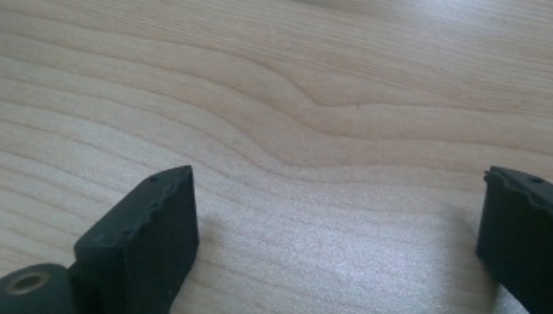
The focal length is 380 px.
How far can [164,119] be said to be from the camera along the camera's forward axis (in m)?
0.128

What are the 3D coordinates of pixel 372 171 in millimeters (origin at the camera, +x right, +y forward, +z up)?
(30, 114, -5)

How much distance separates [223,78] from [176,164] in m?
0.036

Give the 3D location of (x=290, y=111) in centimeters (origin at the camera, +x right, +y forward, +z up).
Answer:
(0.5, 12.7, 1.5)

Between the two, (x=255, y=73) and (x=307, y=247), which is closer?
(x=307, y=247)

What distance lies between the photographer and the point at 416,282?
0.316 feet

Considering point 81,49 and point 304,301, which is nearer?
point 304,301

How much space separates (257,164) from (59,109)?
0.235 feet

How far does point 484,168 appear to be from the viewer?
112mm

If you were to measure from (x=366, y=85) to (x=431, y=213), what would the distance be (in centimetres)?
5.0

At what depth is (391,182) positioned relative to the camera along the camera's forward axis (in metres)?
0.111

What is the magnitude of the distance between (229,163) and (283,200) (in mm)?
21

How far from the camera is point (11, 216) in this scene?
114mm

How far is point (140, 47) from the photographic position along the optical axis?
146 mm

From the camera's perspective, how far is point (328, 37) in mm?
143

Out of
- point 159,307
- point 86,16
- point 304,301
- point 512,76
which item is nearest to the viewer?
point 159,307

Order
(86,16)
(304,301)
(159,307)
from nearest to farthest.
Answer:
(159,307) < (304,301) < (86,16)

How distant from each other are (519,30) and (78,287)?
0.536ft

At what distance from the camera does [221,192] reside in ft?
0.373

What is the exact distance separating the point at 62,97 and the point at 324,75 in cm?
9.1

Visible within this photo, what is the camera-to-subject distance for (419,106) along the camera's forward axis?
0.409 feet

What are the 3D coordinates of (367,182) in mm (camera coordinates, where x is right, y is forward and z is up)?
(28, 112, -8)
